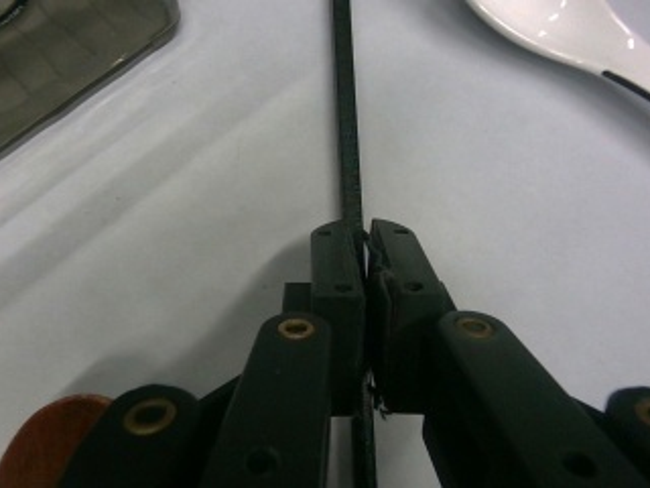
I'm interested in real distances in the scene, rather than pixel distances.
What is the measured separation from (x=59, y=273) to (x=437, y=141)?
107 millimetres

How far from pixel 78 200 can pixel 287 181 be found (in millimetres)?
55

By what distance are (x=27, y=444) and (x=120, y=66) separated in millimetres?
97

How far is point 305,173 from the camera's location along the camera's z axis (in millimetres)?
121

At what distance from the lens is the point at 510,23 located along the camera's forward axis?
0.421ft

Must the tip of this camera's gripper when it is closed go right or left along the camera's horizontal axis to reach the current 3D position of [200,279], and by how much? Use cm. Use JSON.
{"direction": "left", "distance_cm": 3.9}

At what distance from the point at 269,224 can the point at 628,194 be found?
4.04 inches

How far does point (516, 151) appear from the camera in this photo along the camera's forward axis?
12.8cm

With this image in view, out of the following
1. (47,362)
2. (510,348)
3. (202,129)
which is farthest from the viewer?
(202,129)

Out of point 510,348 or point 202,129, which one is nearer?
point 510,348

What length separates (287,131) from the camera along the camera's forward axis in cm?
12.5

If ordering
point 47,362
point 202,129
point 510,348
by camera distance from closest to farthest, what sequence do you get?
point 510,348 < point 47,362 < point 202,129

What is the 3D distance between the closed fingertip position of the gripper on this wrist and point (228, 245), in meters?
0.033

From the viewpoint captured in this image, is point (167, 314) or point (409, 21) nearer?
point (167, 314)

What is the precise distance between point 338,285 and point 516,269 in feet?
0.202

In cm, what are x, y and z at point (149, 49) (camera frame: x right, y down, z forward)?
(-5.1, -5.6, 12.7)

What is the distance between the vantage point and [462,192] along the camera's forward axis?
0.123 metres

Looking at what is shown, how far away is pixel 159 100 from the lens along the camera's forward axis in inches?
4.93

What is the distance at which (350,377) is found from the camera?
79mm

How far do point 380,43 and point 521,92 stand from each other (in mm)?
45

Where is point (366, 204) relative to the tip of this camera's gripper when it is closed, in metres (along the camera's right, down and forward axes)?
(0.003, -0.018, 0.004)

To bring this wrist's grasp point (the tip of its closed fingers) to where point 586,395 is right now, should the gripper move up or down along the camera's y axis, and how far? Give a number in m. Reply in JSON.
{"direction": "down", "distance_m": 0.030}

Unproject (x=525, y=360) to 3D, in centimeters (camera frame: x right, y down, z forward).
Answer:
(2.9, 1.7, 6.5)

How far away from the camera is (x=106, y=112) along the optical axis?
12.3 centimetres

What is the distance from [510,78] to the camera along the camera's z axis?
136mm

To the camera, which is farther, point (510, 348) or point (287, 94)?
point (287, 94)

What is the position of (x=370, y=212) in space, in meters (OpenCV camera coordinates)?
(0.012, -0.008, 0.118)
